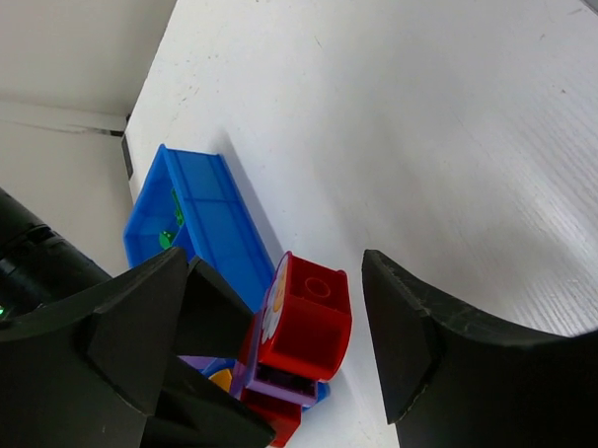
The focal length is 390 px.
The range from the camera to the red lego located at [306, 324] is 16 cm.
The forward offset of the blue tray located at [218, 231] from the gripper's fingertips along the approach axis is 18 cm.
The arm's lateral step to align the jaws with the blue tray located at [218, 231] is 7 cm left.
From the hand's current position, the red lego located at [306, 324] is to the right.
